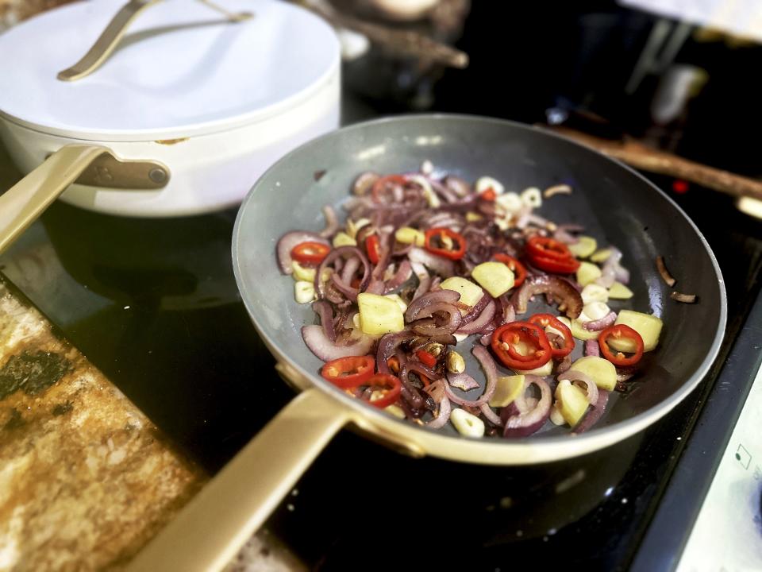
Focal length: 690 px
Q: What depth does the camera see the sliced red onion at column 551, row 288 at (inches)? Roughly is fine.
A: Somewhere near 18 inches.
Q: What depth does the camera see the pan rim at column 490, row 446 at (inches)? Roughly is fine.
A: Somewhere near 12 inches.
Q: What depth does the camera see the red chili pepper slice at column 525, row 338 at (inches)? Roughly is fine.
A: Somewhere near 16 inches.
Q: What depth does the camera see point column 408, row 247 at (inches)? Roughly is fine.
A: Somewhere near 19 inches.
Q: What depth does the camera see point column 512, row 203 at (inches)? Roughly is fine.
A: Somewhere near 20 inches.
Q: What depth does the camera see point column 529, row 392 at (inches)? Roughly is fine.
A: Somewhere near 16 inches.
